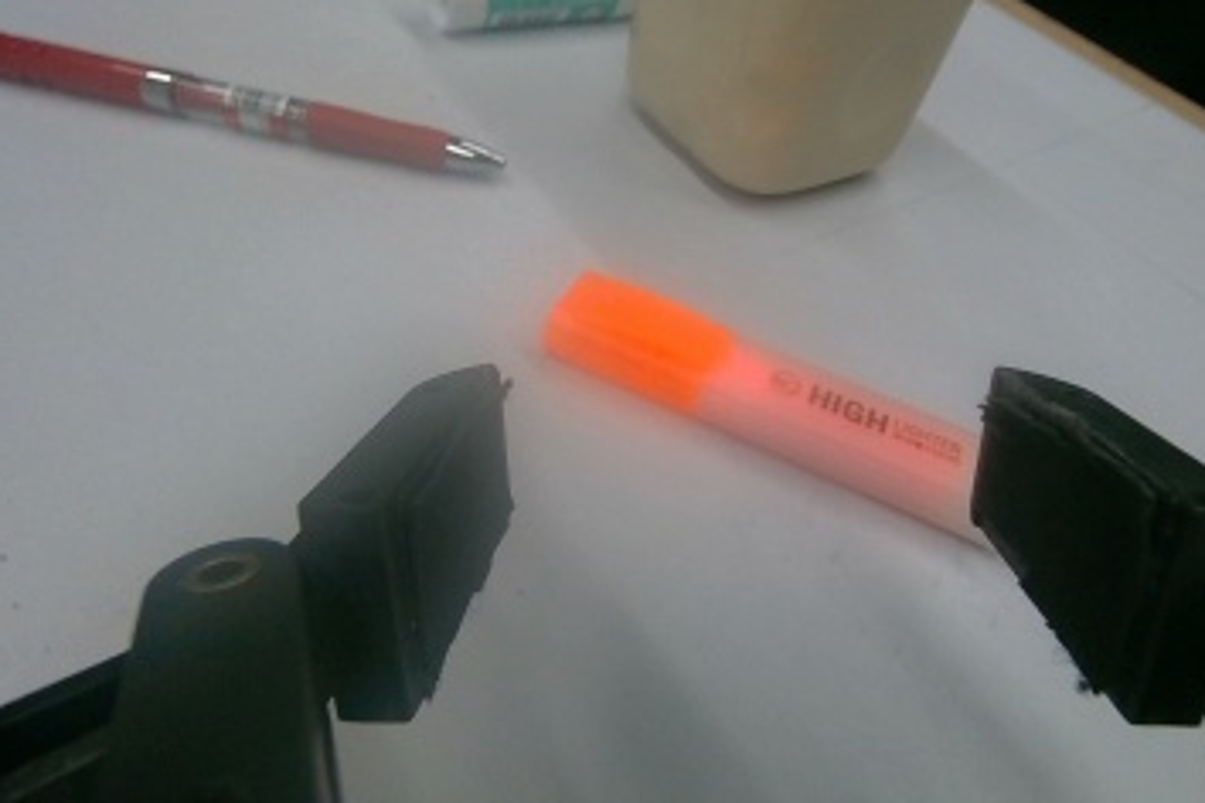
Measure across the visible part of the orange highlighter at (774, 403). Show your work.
Real size ~ 2.0 cm
Edges: (755, 445), (792, 364)
Size in the image = sqrt((792 - 755)**2 + (445 - 364)**2) = 89 px
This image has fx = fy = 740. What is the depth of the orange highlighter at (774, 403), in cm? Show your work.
Depth = focal length * real size / size in the image = 740 * 2.0 / 89 = 16.6 cm
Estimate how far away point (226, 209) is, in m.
0.188
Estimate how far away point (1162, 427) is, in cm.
21.5
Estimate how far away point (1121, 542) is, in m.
0.072
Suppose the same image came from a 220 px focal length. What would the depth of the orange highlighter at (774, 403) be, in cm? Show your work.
Depth = focal length * real size / size in the image = 220 * 2.0 / 89 = 4.9 cm
